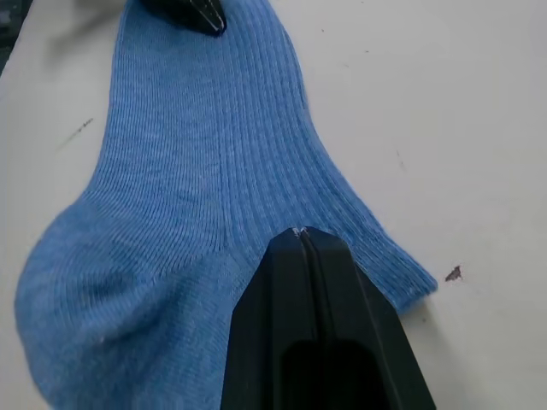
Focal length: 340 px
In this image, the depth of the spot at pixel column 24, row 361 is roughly 8.4 cm.
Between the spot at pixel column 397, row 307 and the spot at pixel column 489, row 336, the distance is 2.6 cm.
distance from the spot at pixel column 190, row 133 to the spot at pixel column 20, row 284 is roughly 7.5 cm
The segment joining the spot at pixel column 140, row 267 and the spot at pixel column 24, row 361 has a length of 3.6 cm.
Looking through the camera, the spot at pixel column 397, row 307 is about 9.1 cm away.
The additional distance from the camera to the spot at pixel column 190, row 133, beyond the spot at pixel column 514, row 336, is 4.2 cm.
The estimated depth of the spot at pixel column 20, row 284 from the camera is 8.8 cm.
